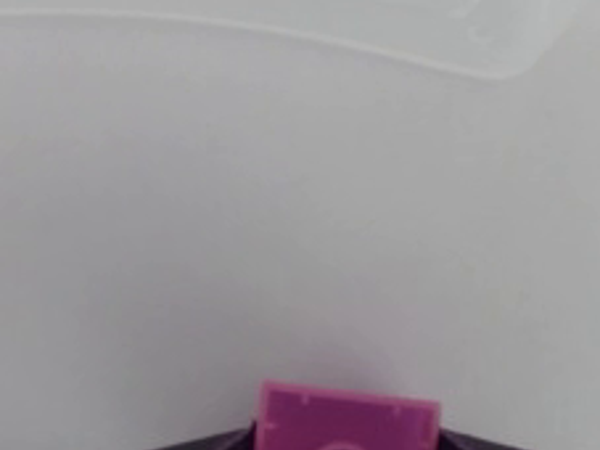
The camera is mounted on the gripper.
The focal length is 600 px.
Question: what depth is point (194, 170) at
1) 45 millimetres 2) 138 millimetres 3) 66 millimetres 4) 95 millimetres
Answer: 2

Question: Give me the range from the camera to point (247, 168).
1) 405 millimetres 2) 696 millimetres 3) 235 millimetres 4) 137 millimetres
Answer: 4

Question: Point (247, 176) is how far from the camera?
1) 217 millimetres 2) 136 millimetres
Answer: 2

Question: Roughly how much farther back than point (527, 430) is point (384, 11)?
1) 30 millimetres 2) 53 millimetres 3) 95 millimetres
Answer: 1

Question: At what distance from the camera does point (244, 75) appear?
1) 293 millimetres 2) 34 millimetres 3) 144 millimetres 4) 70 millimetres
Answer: 3

